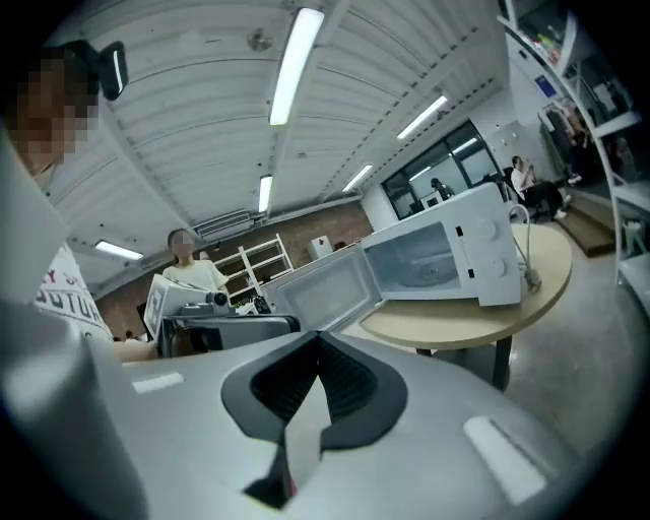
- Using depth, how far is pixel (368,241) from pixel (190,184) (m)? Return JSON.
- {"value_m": 2.92}
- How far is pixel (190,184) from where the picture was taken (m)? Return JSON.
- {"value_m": 1.87}
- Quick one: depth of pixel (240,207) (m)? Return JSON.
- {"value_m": 3.39}
